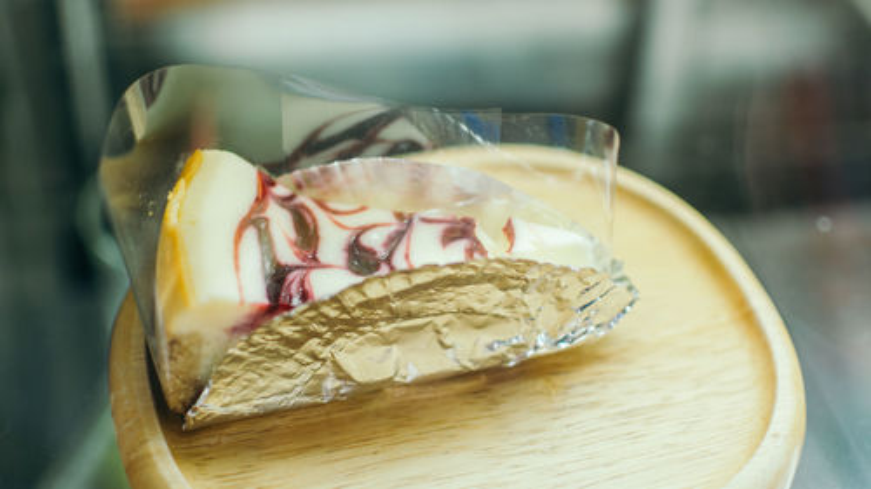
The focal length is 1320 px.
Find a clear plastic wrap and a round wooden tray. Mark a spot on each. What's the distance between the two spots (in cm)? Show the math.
Clear plastic wrap: at (405, 181), depth ≈ 37.3 cm
Round wooden tray: at (539, 409), depth ≈ 35.5 cm
Difference in the image plane ≈ 7.2 cm
Depth difference = 37.3 − 35.5 = 1.8 cm
Straight-line distance = √(difference in the image plane² + depth difference²) = √(7.2² + 1.8²) = 7.4 cm
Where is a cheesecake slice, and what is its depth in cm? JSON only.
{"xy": [291, 258], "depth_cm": 33.9}
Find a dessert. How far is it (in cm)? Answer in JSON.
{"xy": [357, 282], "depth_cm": 32.6}
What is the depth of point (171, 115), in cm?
36.8
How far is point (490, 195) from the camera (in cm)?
37.6
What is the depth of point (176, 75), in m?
0.370
